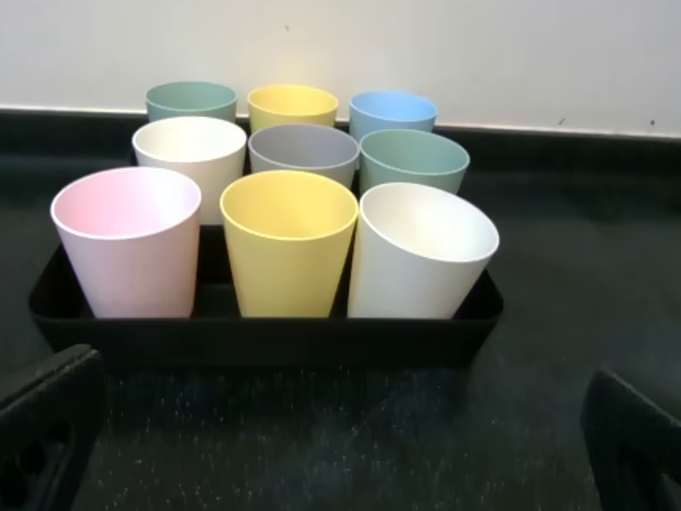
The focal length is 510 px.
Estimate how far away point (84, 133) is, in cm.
48.3
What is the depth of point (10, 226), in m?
0.396
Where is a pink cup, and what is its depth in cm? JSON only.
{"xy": [127, 242], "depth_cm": 23.5}
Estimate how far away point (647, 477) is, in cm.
7.7
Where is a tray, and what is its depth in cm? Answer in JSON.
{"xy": [267, 334], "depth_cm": 26.7}
